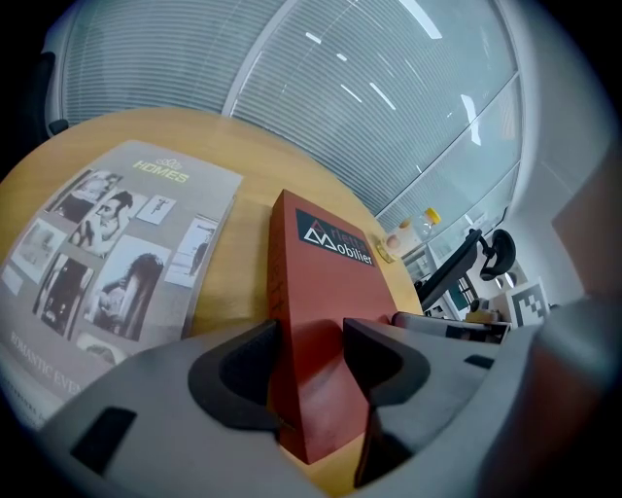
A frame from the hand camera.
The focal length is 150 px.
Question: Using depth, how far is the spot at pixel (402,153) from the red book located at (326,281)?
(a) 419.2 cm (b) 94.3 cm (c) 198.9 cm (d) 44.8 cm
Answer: b

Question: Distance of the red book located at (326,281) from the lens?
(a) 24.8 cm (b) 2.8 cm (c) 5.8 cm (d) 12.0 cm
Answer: d

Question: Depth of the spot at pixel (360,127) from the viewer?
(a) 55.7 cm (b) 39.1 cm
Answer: a

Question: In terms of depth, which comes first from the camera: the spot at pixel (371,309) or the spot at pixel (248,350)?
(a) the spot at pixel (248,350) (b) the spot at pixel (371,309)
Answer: a

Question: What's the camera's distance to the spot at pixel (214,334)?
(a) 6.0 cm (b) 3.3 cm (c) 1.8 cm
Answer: a

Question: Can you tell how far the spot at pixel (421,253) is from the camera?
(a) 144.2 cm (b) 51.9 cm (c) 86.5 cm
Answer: a

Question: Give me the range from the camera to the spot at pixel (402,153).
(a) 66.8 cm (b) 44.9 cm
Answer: a

